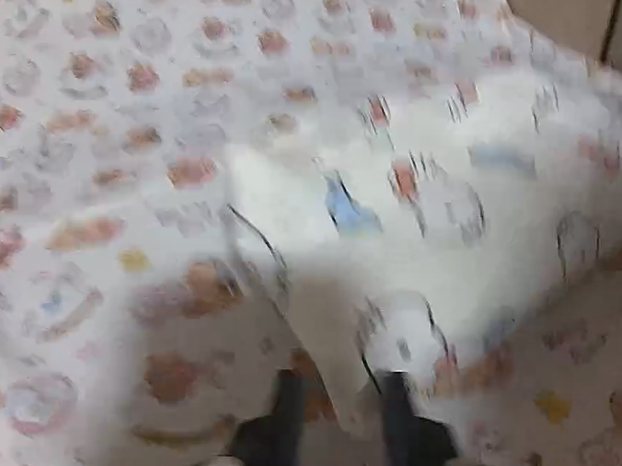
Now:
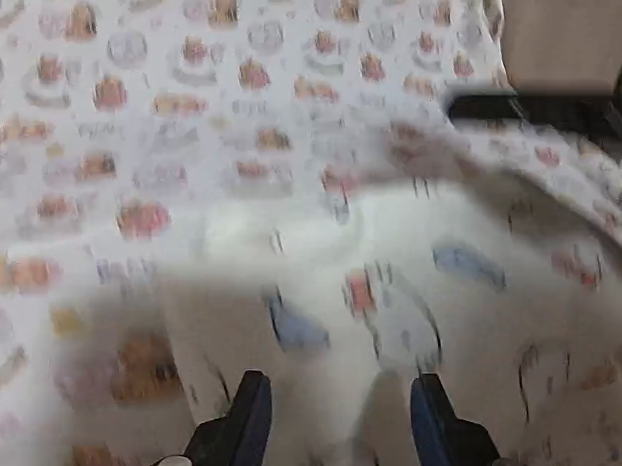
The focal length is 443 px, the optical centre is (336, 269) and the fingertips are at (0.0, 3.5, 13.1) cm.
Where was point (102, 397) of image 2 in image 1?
[173, 315]
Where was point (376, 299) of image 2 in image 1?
[418, 184]
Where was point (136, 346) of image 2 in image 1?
[200, 269]
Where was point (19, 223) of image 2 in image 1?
[78, 194]
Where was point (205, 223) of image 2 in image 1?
[249, 165]
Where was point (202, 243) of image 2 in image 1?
[249, 179]
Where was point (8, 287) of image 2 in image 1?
[75, 244]
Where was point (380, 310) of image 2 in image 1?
[422, 192]
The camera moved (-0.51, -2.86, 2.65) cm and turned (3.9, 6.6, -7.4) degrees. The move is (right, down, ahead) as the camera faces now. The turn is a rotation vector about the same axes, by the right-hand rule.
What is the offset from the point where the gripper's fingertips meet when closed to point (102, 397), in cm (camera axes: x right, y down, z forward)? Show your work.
In image 1: (173, 315)
Lens distortion: too large to triangulate
Estimated depth: about 15.2 cm
Right of the camera: about -9.2 cm
Down from the camera: about 5.0 cm
Offset = (right, down, depth) - fingertips = (-9.2, 5.0, 15.2) - (0.0, 3.5, 13.1) = (-9.2, 1.5, 2.1) cm
Between the fingers? no
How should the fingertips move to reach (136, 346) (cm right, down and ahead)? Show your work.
In image 1: (200, 269)
Lens distortion: too large to triangulate
Estimated depth: about 17.4 cm
Right of the camera: about -8.5 cm
Down from the camera: about 3.3 cm
Offset = (right, down, depth) - fingertips = (-8.5, 3.3, 17.4) - (0.0, 3.5, 13.1) = (-8.5, -0.2, 4.3) cm
Between the fingers? no
